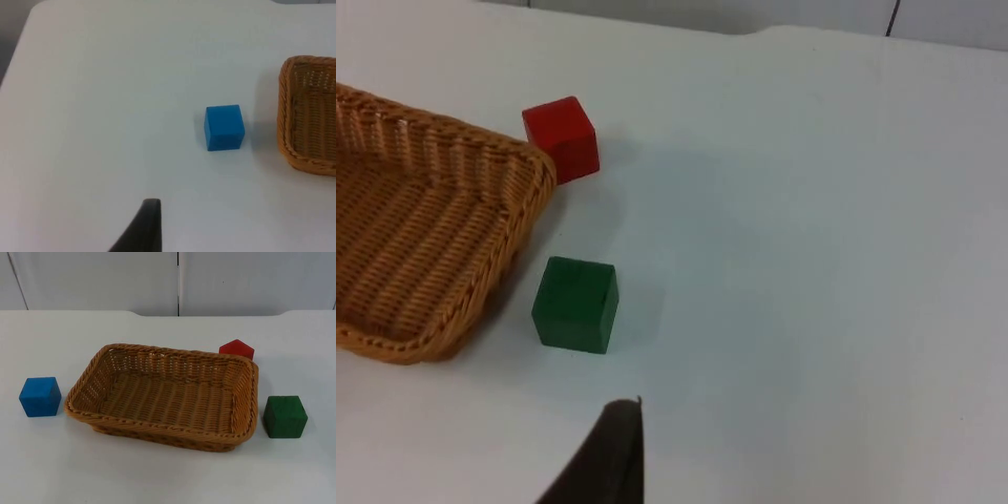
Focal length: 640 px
**Question:** depth of the spot at pixel (584, 333)
Round it.
**Answer:** 18 in

**Question:** Say how far the spot at pixel (461, 166) is from the green cube at (575, 304). Round it.
**Answer:** 7 in

**Question:** Distance from camera to the red cube at (562, 138) minus distance to the green cube at (575, 304): what is it? Round it.
**Answer:** 3 in

**Question:** If I drew a straight line from the spot at pixel (667, 304) to the red cube at (562, 138), how long would it be? Round it.
**Answer:** 6 in

**Question:** Measure the straight-line distance from the spot at pixel (597, 99) to the spot at pixel (612, 314). Round it.
**Answer:** 10 in

**Question:** depth from camera for the spot at pixel (667, 304)
Round it.
**Answer:** 19 in

